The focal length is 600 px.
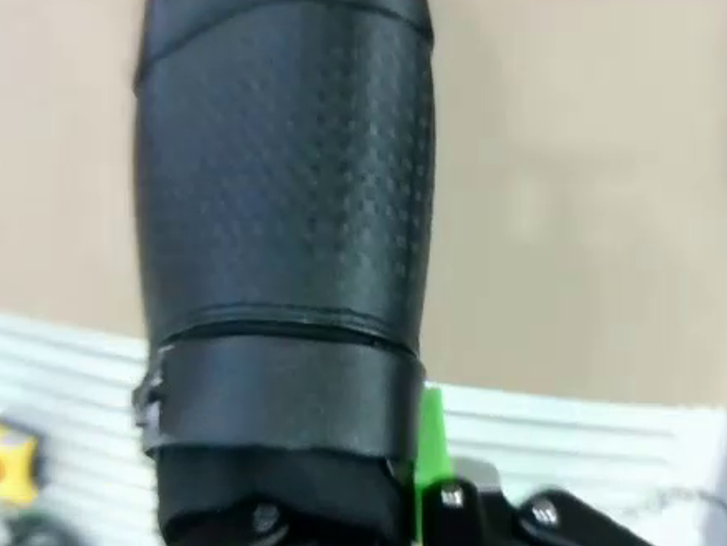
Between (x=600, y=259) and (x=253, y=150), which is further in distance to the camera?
(x=600, y=259)

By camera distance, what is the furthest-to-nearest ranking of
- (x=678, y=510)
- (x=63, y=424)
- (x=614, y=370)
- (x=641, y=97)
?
1. (x=63, y=424)
2. (x=678, y=510)
3. (x=614, y=370)
4. (x=641, y=97)

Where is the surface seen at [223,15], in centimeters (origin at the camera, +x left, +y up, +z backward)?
(3.1, 5.5, -12.0)

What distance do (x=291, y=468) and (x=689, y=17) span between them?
1.352 feet

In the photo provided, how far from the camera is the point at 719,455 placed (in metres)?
0.538

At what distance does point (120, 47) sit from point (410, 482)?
0.411 metres

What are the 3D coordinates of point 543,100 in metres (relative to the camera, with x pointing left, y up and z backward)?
(-0.120, 0.116, -0.382)

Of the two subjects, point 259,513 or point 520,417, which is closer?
point 259,513

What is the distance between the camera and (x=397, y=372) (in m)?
0.114

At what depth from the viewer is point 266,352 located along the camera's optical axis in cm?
10.8

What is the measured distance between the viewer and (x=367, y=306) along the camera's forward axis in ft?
0.375

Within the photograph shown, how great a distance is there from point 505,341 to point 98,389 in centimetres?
44.6

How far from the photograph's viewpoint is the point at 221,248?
116 millimetres

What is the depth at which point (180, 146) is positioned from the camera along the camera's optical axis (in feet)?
0.400

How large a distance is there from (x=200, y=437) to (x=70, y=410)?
613mm

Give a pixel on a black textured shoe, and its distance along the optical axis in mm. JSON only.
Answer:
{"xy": [289, 178], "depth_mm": 114}

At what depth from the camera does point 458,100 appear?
38.9 cm

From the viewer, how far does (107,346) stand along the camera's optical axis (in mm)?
603
